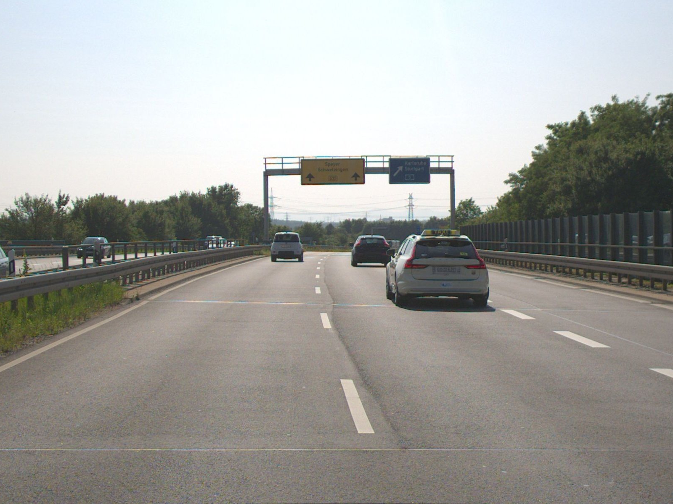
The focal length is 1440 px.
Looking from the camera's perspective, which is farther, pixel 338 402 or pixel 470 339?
pixel 470 339

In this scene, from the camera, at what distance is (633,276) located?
134ft

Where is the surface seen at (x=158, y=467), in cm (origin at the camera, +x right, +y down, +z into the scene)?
(-114, 137, 925)

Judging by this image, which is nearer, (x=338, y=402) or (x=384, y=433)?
(x=384, y=433)

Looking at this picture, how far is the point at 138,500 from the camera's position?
321 inches

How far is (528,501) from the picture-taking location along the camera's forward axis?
27.1 feet

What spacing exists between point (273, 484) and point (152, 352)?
9262 mm

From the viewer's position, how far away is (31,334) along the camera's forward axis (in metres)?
19.5

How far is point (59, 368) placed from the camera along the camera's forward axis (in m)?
15.7

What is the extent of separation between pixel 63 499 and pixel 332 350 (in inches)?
404

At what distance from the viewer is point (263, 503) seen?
8.11m

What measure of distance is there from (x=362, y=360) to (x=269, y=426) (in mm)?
6058

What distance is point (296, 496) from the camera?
8.26 meters

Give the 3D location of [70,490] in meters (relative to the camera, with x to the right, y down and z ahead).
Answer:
(-1.54, 1.38, 8.38)

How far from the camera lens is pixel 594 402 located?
517 inches

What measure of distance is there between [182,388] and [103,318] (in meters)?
10.9

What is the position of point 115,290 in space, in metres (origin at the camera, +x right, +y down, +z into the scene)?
(-4.40, 0.75, 28.65)

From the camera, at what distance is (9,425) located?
36.7 feet

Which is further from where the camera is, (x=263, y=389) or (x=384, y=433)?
(x=263, y=389)

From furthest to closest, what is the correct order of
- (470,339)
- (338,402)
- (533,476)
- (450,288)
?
(450,288) → (470,339) → (338,402) → (533,476)

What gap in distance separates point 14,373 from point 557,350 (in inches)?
287

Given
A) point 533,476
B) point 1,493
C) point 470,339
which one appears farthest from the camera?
point 470,339

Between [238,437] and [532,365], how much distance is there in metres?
6.98
